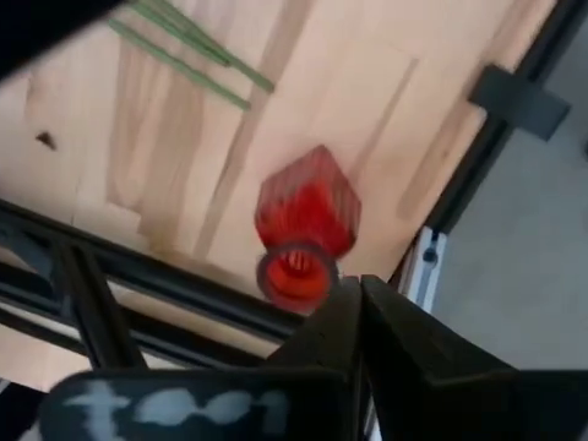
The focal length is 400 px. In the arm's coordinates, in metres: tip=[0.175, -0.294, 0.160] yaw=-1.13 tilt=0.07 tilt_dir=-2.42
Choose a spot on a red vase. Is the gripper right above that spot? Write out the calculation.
Red vase: pixel (305, 221)
Where the gripper would land: (338, 150)
Offset right in the image ≈ -0.019 m
Offset up in the image ≈ -0.017 m
Image right, in the arm's axes = (cos(yaw), sin(yaw)) = (cos(-1.13), sin(-1.13)) = (0.427, -0.904)
Image up, in the arm's axes = (-sin(yaw), cos(yaw)) = (0.904, 0.427)
Move = offset right * image right + offset up * image up = -0.019 * (0.427, -0.904) + (-0.017) * (0.904, 0.427) = (-0.023, 0.010) m
New position = tip + move = (0.175, -0.294) + (-0.023, 0.010) = (0.152, -0.284) m
Distance to move = sqrt((-0.023)^2 + 0.010^2) = 0.025 m
Lined up (within 0.02 m)? 0.025 >= 0.02, so no
